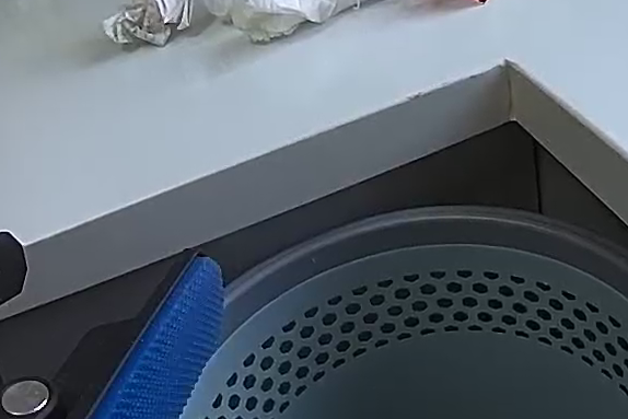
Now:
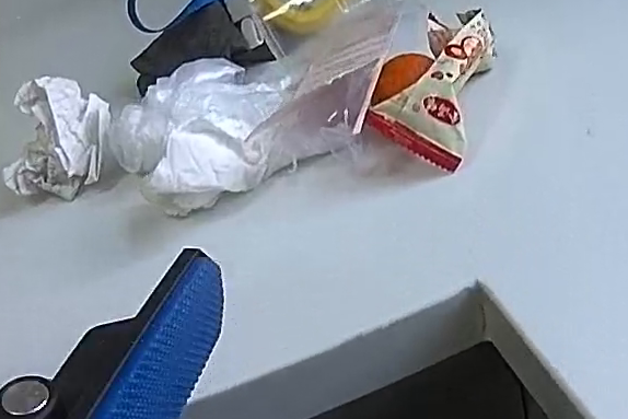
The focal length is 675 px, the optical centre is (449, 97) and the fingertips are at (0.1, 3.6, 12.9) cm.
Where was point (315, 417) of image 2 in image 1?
[380, 175]
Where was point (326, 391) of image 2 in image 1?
[392, 147]
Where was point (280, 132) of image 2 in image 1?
out of view
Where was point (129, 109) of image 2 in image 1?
out of view
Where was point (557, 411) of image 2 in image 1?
[575, 154]
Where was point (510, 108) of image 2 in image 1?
out of view
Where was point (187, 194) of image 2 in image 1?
[276, 15]
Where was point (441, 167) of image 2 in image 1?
out of view
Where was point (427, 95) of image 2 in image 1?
out of view
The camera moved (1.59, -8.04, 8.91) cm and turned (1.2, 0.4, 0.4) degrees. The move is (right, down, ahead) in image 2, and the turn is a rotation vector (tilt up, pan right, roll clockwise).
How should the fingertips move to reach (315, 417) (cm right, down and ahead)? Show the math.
Match in image 1: (380, 175)
Lens distortion: too large to triangulate
Depth ≈ 24.7 cm
Right of the camera ≈ -5.4 cm
Down from the camera ≈ 12.9 cm
From the fingertips = (right, down, depth) - fingertips = (-5.4, 12.9, 24.7) - (0.1, 3.6, 12.9) = (-5.5, 9.3, 11.8) cm
Between the fingers? no
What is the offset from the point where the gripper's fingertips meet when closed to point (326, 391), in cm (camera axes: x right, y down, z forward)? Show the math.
Match in image 1: (392, 147)
Lens distortion: too large to triangulate
Depth ≈ 23.8 cm
Right of the camera ≈ -4.7 cm
Down from the camera ≈ 11.2 cm
From the fingertips = (right, down, depth) - fingertips = (-4.7, 11.2, 23.8) - (0.1, 3.6, 12.9) = (-4.8, 7.6, 10.9) cm
Between the fingers? no
